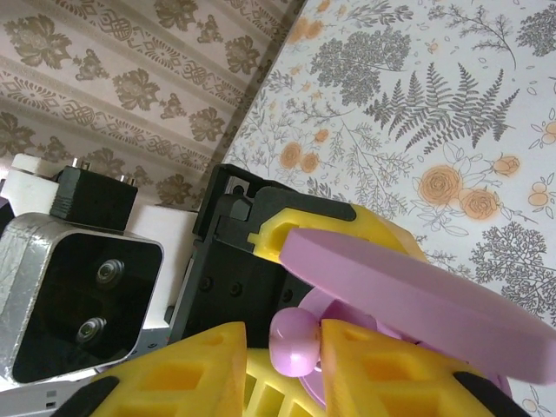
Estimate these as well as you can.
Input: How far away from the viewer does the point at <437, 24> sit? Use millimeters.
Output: The point at <437, 24> sits about 374 mm away.
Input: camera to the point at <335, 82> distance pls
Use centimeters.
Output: About 46.0 cm.
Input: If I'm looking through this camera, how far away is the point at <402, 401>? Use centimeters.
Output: That's 5.9 cm.
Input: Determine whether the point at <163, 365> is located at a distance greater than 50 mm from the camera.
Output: Yes.
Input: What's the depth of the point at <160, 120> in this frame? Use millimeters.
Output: 587 mm, roughly.
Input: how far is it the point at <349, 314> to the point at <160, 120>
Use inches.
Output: Approximately 22.4 in.
